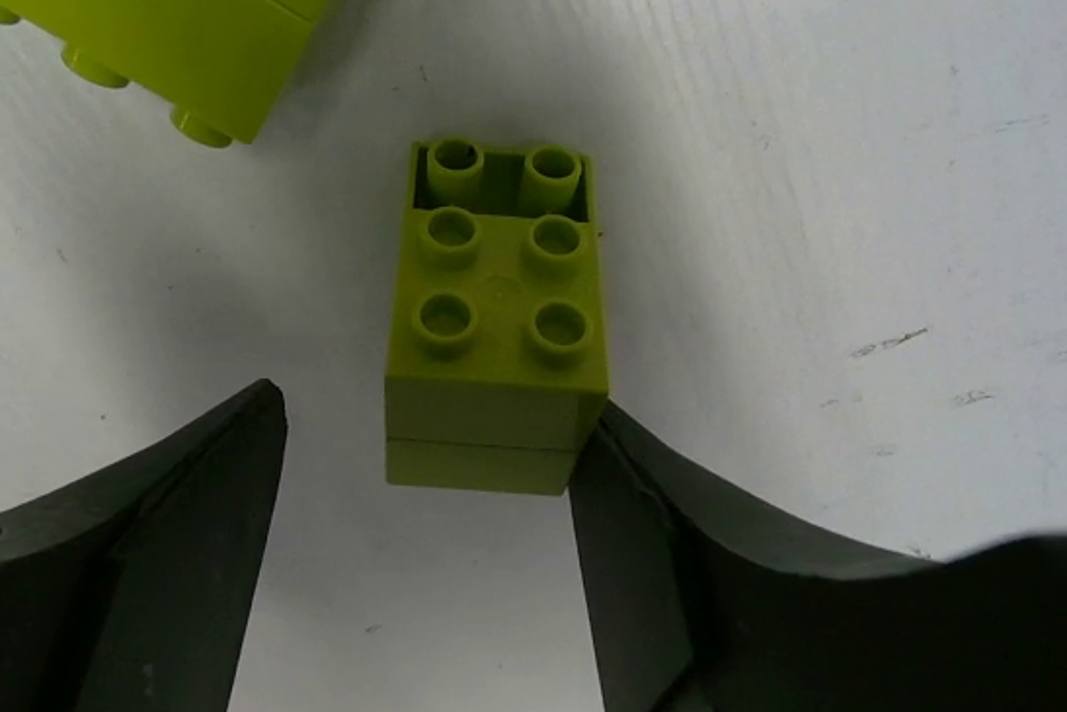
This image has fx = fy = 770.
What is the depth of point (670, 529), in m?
0.080
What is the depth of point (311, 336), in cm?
15.6
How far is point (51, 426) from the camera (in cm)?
16.9
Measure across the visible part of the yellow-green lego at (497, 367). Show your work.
Physical size ≈ 5.8 cm
Edges: (490, 488), (512, 151)
Size in pixels = √((512 − 490)² + (488 − 151)²) = 338 px
